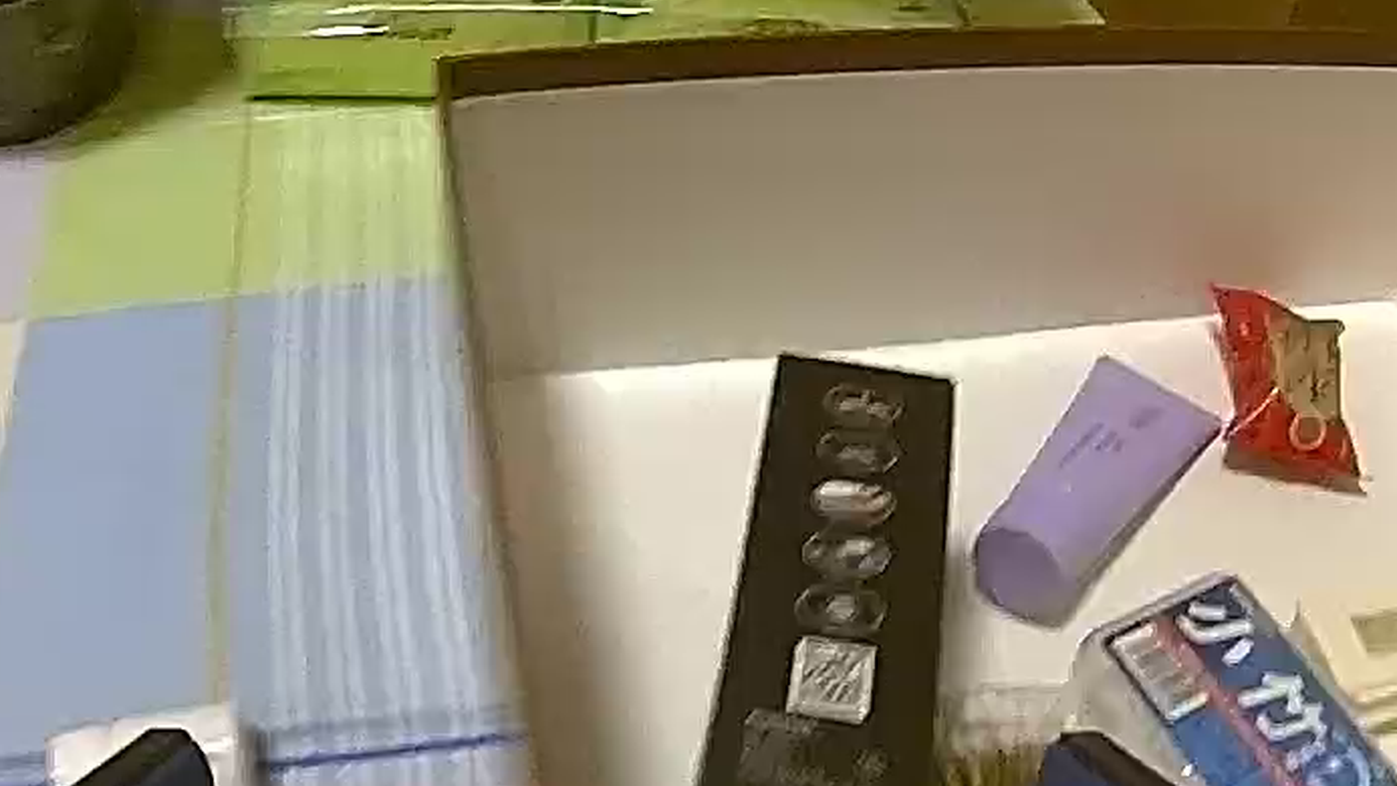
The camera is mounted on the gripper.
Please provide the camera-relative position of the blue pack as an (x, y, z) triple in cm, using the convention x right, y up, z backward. [15.1, -7.6, -34.3]
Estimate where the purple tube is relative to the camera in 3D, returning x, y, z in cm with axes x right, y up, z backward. [12.7, -2.7, -39.7]
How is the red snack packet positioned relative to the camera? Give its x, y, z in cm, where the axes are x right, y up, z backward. [19.9, 0.1, -42.7]
